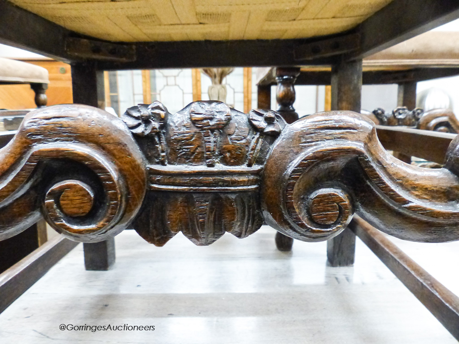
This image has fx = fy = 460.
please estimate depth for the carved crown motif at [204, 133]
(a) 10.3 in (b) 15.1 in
(b)

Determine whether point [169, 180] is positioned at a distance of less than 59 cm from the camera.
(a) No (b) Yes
(b)

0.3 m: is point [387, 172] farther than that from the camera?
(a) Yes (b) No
(a)

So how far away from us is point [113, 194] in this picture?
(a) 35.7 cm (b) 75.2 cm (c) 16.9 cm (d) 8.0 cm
(a)

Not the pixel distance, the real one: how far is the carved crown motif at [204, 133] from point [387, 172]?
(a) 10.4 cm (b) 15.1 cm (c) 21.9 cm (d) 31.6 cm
(b)

